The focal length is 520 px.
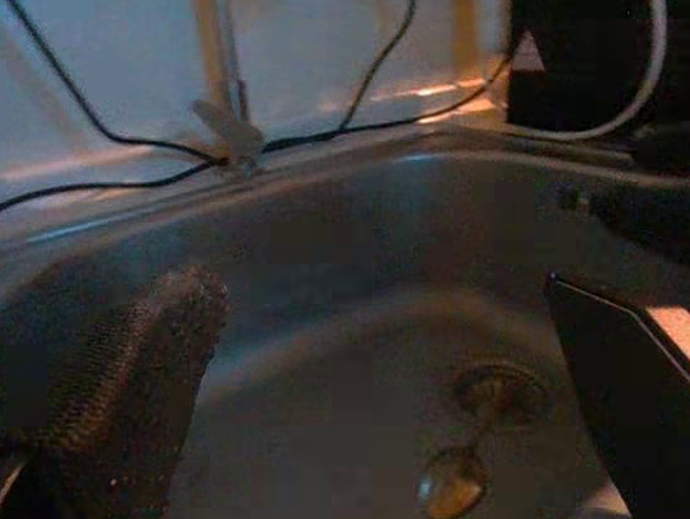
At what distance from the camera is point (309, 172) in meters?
0.493

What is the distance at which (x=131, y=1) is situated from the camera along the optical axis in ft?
1.351

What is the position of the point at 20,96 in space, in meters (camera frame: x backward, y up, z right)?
(-0.394, 0.130, -0.258)

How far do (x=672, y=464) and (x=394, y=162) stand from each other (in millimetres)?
474

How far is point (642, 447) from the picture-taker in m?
0.073

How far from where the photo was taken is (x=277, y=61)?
52.5 cm

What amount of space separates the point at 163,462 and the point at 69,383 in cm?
2.1

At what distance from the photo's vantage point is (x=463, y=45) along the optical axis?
67.4 cm

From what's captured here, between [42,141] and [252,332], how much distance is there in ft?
0.801

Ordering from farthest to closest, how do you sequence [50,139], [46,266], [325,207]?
[325,207], [50,139], [46,266]

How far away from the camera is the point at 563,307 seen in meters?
0.096

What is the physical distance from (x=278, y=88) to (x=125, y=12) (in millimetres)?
171

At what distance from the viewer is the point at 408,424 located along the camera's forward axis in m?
0.440

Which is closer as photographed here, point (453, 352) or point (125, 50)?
point (125, 50)

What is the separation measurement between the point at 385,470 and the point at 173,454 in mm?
352

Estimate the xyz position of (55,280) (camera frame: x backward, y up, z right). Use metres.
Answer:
(-0.348, -0.014, -0.201)

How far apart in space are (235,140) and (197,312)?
1.244 ft

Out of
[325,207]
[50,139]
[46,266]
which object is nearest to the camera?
[46,266]

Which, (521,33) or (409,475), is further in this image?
(521,33)

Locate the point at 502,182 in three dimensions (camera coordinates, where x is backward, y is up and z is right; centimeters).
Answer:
(-51.4, 7.7, 15.8)

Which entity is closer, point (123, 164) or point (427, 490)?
point (427, 490)

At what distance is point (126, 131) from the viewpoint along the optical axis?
0.448 meters

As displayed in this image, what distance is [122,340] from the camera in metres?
0.070
